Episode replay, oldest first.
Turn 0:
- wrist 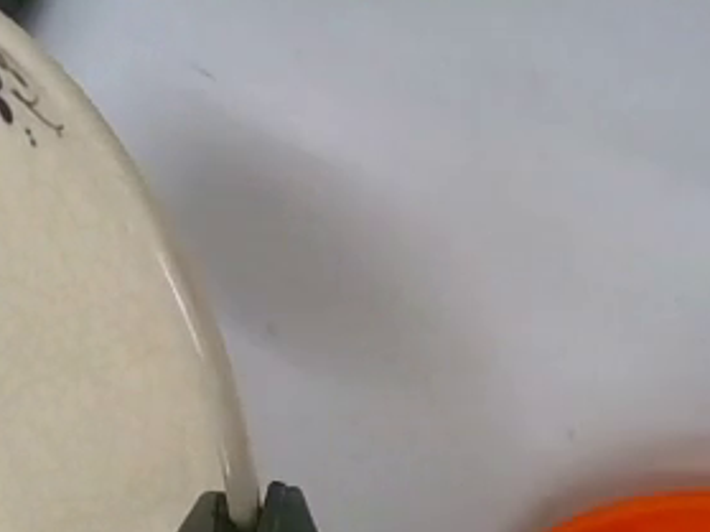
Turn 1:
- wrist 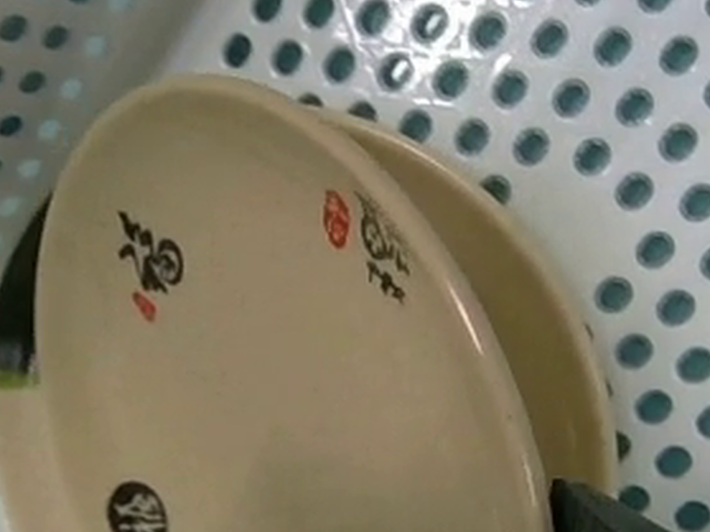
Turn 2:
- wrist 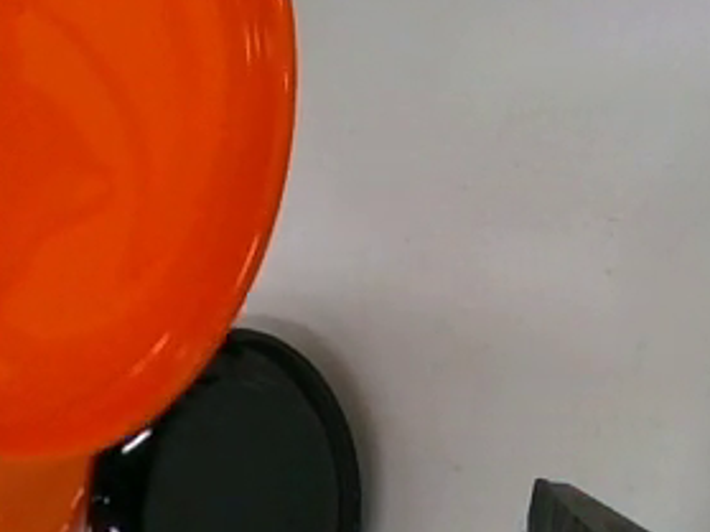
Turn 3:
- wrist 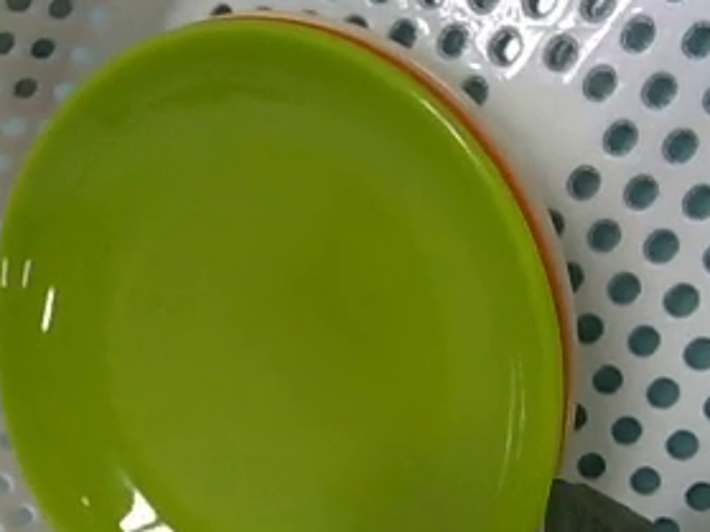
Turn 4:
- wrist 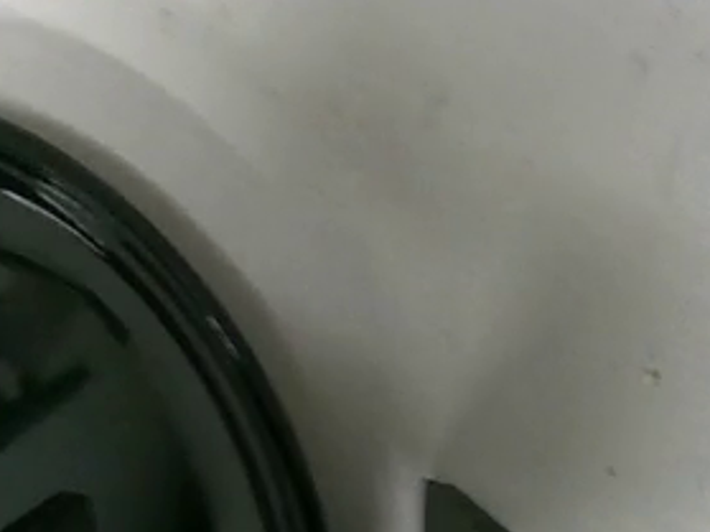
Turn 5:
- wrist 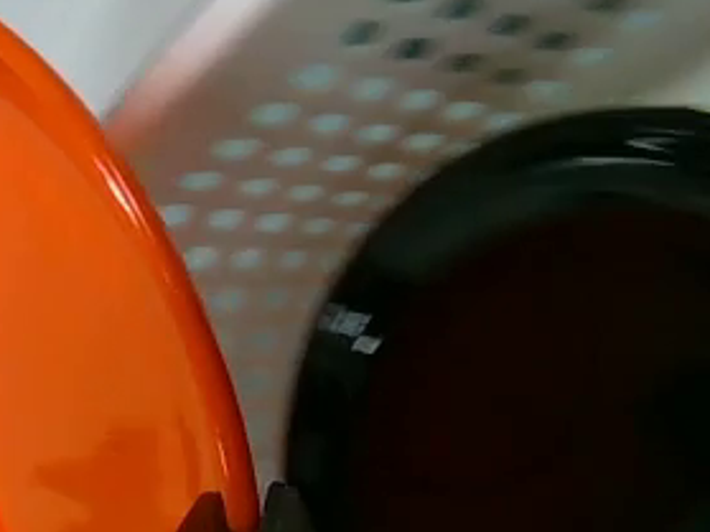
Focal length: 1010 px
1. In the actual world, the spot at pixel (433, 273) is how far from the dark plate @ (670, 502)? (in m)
0.055
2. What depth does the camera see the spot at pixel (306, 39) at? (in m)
0.173
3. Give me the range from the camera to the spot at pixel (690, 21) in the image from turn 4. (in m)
0.121
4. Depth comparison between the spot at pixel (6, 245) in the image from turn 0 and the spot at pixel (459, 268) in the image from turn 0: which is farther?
spot at pixel (459, 268) in the image from turn 0
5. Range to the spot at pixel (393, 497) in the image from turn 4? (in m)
0.152
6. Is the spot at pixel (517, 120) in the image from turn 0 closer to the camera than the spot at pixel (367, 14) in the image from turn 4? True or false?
false
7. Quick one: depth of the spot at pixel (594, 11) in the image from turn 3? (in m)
0.219
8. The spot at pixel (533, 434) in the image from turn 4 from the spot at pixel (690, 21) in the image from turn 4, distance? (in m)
0.056
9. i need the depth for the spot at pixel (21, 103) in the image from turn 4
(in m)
0.162
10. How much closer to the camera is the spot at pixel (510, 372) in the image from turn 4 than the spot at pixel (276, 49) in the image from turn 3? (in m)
0.070
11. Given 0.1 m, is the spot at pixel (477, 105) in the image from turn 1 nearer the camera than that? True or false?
false
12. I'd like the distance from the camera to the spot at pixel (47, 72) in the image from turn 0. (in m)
0.142
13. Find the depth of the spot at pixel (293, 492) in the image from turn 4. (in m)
0.144
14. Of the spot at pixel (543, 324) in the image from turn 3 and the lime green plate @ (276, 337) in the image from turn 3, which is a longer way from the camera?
lime green plate @ (276, 337) in the image from turn 3
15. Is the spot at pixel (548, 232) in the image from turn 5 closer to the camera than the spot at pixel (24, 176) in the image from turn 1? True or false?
true
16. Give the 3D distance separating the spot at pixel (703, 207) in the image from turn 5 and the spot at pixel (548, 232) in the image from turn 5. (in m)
0.026
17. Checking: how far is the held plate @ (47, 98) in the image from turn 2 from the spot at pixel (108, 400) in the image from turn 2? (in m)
0.066
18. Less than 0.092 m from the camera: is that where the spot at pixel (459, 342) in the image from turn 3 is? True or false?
false
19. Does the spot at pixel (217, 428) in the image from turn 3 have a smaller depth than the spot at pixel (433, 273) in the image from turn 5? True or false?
false
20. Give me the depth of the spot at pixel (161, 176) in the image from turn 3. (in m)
0.230
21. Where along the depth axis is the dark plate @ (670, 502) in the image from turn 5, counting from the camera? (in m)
0.164
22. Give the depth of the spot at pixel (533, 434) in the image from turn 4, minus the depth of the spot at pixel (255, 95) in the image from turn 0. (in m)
-0.159
